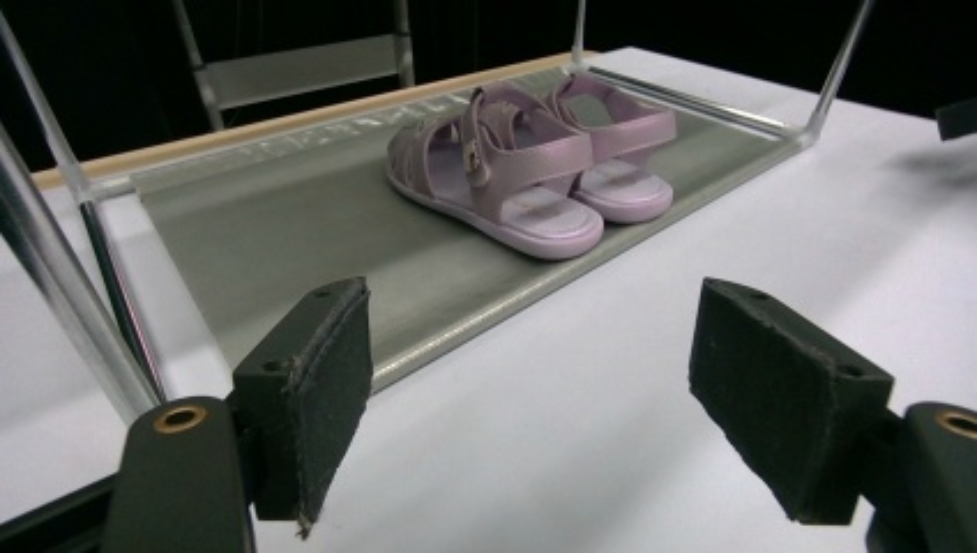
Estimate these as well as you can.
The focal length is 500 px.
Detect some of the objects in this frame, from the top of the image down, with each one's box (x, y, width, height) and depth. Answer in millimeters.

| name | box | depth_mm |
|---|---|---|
| gray metal chair | [173, 0, 242, 131] | 1672 |
| pink sandal | [544, 74, 131, 150] | 301 |
| pink sandal | [387, 83, 217, 177] | 312 |

